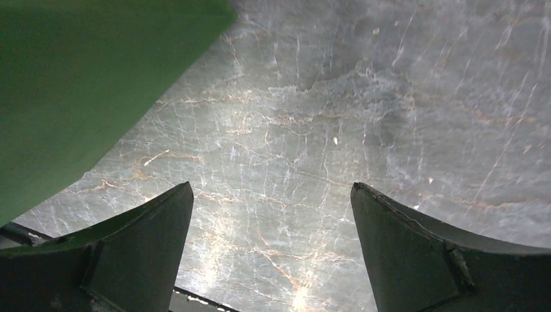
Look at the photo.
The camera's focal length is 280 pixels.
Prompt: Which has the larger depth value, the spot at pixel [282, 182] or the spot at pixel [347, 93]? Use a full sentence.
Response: Of the pair the spot at pixel [282, 182] and the spot at pixel [347, 93], the one farther out is the spot at pixel [282, 182].

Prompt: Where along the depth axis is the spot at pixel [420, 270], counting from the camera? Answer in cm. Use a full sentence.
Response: The depth of the spot at pixel [420, 270] is 8 cm.

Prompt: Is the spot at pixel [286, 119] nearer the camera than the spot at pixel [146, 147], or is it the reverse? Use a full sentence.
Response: Of the spot at pixel [286, 119] and the spot at pixel [146, 147], the camera is closer to the spot at pixel [286, 119].

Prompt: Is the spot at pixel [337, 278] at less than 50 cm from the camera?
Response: Yes.

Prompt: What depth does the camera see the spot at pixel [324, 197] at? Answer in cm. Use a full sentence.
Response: The spot at pixel [324, 197] has a depth from the camera of 23 cm.

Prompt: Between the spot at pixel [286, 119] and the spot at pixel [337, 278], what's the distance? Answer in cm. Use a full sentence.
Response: Measured in 3D, the distance from the spot at pixel [286, 119] to the spot at pixel [337, 278] is 16 cm.

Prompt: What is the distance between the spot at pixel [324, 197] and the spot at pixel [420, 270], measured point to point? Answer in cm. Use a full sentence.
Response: The vector from the spot at pixel [324, 197] to the spot at pixel [420, 270] has a length of 15 cm.

